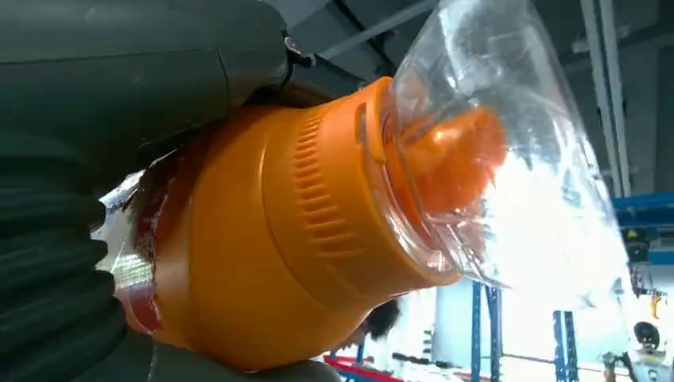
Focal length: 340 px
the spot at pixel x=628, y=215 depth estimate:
200.7 centimetres
